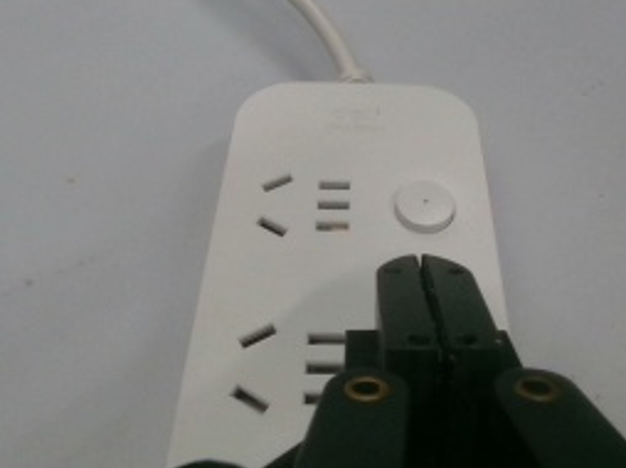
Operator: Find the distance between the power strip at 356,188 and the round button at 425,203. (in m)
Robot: Close to 0.02 m.
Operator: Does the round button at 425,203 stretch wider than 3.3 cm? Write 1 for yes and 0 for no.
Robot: 0
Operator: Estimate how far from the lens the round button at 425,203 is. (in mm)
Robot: About 130 mm.
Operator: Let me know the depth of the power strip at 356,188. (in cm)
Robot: About 13 cm.
